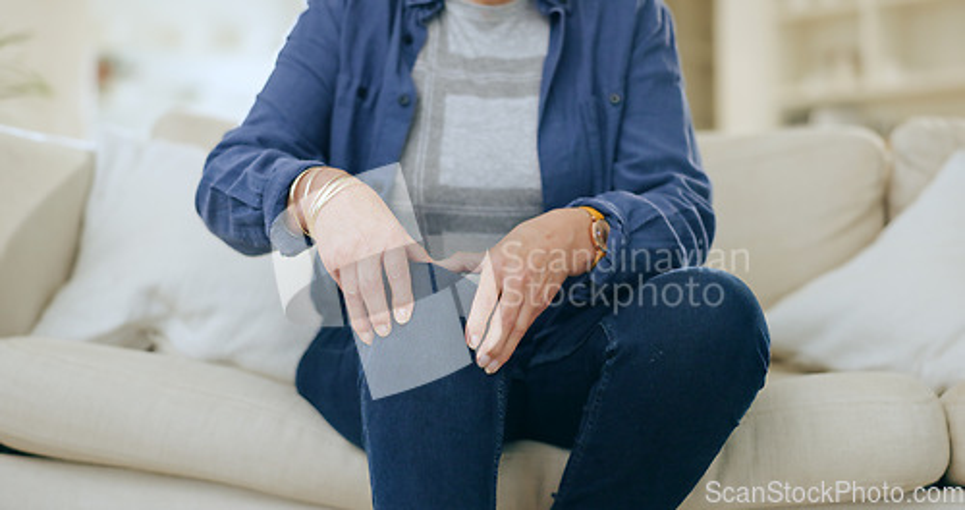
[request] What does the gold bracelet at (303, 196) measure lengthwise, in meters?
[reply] 0.062 m or so.
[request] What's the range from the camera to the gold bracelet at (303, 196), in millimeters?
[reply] Approximately 1150 mm.
